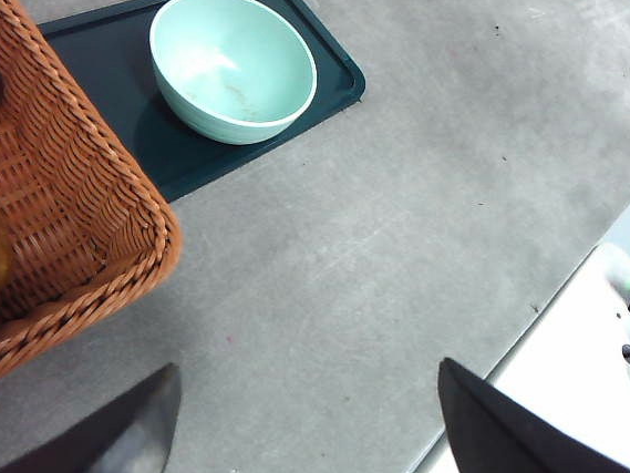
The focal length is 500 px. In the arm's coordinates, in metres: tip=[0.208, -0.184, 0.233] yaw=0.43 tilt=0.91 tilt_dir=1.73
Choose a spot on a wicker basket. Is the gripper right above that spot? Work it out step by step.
Wicker basket: at (48, 208)
Where the gripper would land: (199, 470)
Offset right in the image ≈ -0.113 m
Offset up in the image ≈ 0.145 m
Image right, in the arm's axes = (cos(yaw), sin(yaw)) = (cos(0.43), sin(0.43)) = (0.909, 0.417)
Image up, in the arm's axes = (-sin(yaw), cos(yaw)) = (-0.417, 0.909)
Move = offset right * image right + offset up * image up = -0.113 * (0.909, 0.417) + 0.145 * (-0.417, 0.909) = (-0.163, 0.085) m
Goal = tip + move = (0.208, -0.184) + (-0.163, 0.085) = (0.045, -0.099) m
Length of the move = sqrt((-0.163)^2 + 0.085^2) = 0.184 m
Lined up (within 0.02 m)? 0.184 >= 0.02, so no
